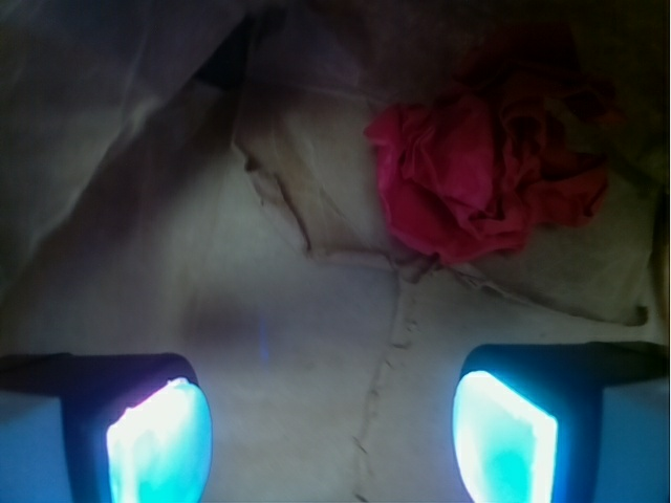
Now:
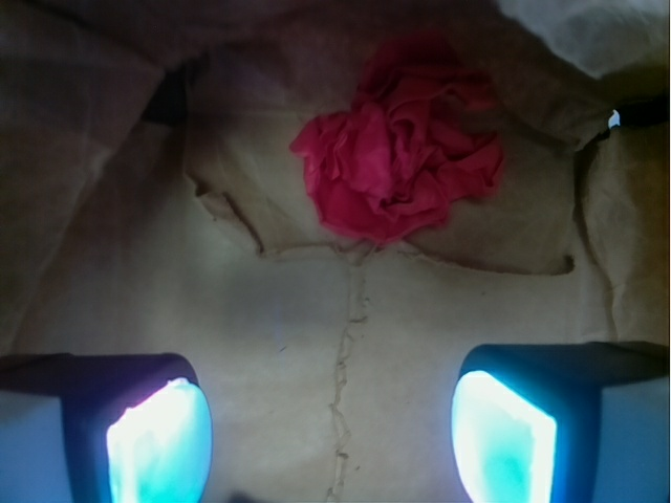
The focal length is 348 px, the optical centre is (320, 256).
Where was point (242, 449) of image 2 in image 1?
[244, 474]
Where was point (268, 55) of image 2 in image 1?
[351, 25]
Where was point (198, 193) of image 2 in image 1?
[248, 168]
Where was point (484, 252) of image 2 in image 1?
[558, 289]
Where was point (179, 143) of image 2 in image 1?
[229, 111]
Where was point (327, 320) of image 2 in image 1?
[365, 340]
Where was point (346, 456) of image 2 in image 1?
[364, 500]
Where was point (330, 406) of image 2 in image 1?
[354, 440]
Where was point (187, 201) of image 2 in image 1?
[226, 179]
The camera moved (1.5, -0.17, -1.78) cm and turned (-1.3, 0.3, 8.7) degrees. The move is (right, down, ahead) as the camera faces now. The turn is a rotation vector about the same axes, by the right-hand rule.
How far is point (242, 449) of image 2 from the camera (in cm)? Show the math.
Same point in image 1: (244, 474)
Lens distortion: too large to triangulate
Depth: about 12.8 cm
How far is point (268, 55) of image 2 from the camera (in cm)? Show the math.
Same point in image 1: (351, 25)
Lens distortion: too large to triangulate
Depth: about 11.0 cm
